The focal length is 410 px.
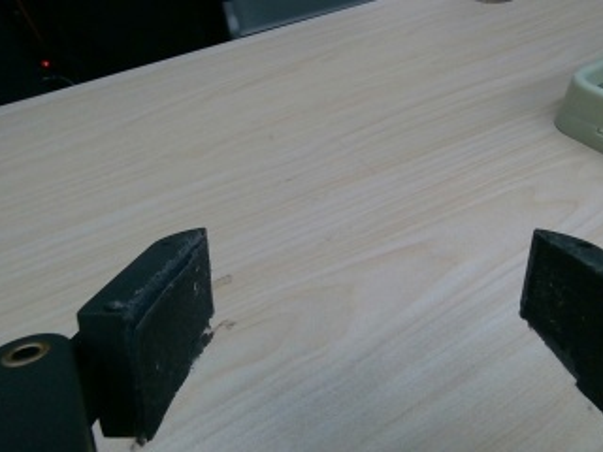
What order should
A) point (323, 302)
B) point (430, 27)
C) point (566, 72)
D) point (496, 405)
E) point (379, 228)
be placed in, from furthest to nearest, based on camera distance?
point (430, 27)
point (566, 72)
point (379, 228)
point (323, 302)
point (496, 405)

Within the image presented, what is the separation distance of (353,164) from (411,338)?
12.7 cm

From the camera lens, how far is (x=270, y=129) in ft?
1.012

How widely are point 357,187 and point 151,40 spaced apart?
1.233m

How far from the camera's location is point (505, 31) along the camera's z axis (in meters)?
0.373

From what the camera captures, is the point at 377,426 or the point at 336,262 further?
the point at 336,262

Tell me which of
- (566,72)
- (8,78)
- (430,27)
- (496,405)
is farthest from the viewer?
(8,78)

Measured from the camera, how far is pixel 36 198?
290 mm

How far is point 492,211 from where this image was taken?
220mm

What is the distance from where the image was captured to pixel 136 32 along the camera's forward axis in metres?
1.224

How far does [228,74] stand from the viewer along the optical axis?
0.383m

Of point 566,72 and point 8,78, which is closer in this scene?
point 566,72

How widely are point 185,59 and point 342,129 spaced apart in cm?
21.6

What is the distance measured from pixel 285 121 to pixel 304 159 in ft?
0.172

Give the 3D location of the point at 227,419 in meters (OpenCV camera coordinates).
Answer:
(-0.029, 0.077, 0.166)

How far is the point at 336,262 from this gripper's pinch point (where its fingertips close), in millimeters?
100

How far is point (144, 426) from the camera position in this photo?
0.224ft

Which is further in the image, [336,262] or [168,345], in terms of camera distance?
[336,262]

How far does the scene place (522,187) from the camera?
229mm

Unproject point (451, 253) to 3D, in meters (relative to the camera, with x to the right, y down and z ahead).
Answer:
(0.077, 0.014, 0.205)

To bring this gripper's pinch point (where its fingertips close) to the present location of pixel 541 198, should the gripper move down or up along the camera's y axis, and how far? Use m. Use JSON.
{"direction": "up", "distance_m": 0.023}

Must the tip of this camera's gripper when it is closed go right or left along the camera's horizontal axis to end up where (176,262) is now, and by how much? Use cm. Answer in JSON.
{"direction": "left", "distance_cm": 4.2}

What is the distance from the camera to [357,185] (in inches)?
9.89

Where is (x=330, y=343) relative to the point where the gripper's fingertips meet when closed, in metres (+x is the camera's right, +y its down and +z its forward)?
(-0.005, 0.045, 0.069)

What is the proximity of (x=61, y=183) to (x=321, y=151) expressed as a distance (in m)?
0.184

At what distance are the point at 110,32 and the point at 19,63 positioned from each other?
242mm

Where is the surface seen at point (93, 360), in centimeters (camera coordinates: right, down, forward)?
(-3.2, 2.1, 6.6)
